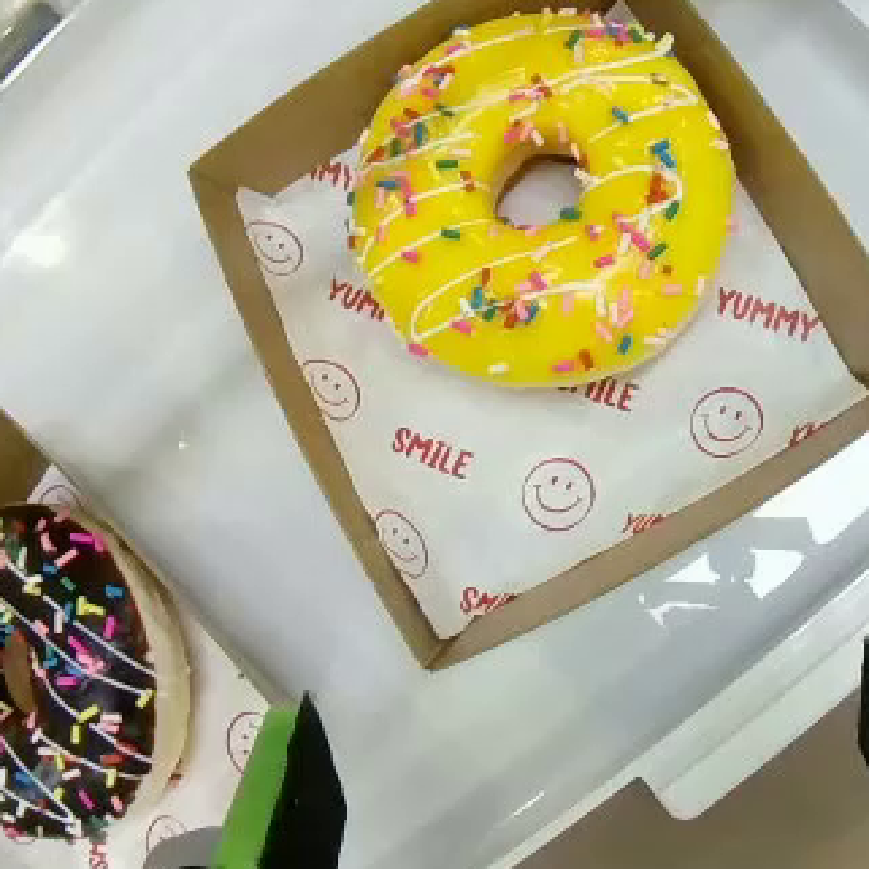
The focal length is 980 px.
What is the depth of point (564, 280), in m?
0.21
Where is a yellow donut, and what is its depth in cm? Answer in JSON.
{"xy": [567, 299], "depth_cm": 21.4}
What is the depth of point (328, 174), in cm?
25.3
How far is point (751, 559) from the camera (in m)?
0.23
